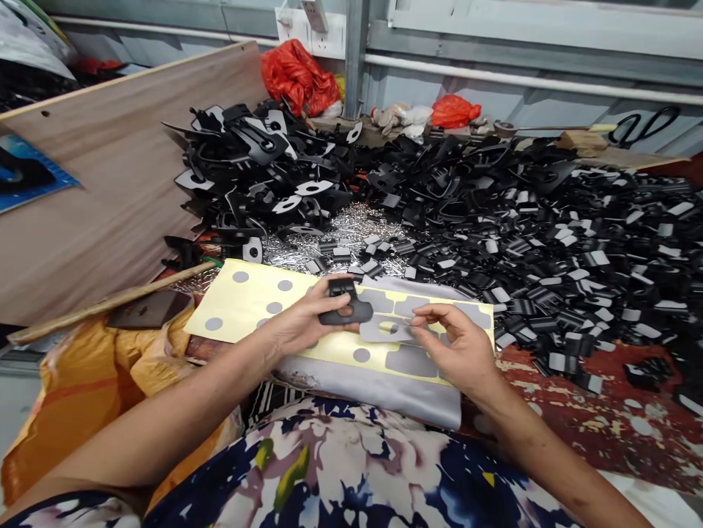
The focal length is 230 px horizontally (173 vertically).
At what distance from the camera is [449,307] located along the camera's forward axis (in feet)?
0.89

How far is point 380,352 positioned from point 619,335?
0.42m

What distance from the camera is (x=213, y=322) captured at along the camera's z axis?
379 mm

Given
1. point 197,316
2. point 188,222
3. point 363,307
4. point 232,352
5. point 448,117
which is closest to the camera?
point 232,352

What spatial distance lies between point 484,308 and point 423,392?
201mm

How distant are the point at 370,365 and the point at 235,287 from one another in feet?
0.93

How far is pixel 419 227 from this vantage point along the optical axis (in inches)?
19.35

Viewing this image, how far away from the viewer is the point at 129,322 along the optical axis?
1.172ft

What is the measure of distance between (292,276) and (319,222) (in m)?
0.17

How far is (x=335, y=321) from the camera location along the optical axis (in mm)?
338

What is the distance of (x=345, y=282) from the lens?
0.34 m

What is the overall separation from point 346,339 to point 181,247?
0.38 meters

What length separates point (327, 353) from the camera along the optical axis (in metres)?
0.36

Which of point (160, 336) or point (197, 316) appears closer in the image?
point (160, 336)

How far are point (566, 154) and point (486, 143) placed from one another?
0.591ft

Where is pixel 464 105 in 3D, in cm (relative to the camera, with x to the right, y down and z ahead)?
(28.7, -53.4, 57.2)

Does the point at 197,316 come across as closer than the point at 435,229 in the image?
Yes

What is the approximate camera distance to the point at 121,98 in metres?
0.29

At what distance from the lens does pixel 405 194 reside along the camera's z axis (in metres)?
0.54

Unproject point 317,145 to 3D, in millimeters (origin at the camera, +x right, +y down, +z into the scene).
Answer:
(-80, -368, 529)

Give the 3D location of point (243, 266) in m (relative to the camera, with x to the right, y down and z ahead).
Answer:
(-0.196, 0.006, 0.419)

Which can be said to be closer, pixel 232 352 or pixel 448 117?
pixel 232 352

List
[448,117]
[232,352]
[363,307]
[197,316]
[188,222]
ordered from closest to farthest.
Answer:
[232,352]
[363,307]
[197,316]
[188,222]
[448,117]
